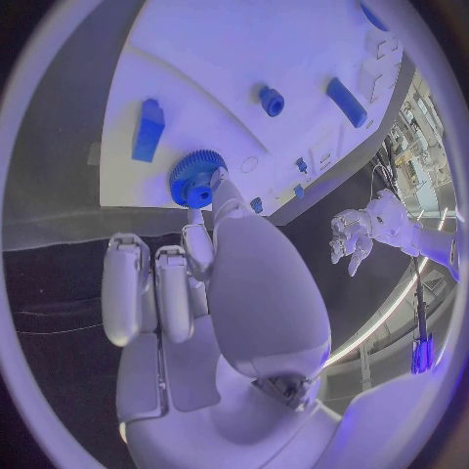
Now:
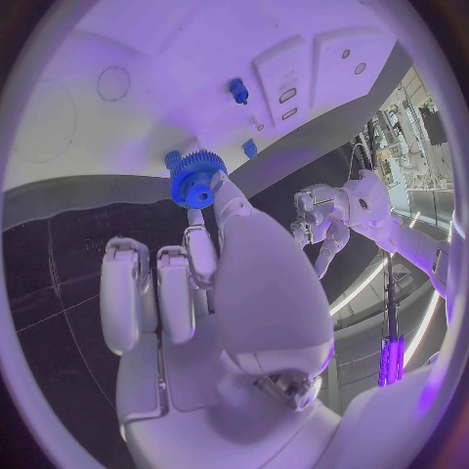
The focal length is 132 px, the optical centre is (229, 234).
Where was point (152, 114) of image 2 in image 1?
[257, 179]
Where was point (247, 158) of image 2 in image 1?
[294, 196]
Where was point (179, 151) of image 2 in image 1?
[259, 198]
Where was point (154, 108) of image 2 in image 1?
[259, 176]
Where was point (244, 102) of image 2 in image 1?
[305, 171]
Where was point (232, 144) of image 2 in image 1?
[288, 189]
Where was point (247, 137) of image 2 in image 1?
[297, 183]
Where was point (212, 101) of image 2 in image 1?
[286, 169]
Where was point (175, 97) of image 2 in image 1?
[270, 170]
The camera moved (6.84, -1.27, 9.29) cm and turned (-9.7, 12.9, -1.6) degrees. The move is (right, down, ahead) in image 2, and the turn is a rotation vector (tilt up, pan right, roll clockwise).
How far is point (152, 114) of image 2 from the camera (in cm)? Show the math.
Same point in image 1: (257, 179)
Lens distortion: too large to triangulate
Depth by eye ~ 8.4 cm
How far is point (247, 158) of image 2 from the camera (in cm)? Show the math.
Same point in image 1: (294, 196)
Lens distortion: too large to triangulate
Depth by eye ~ 25.9 cm
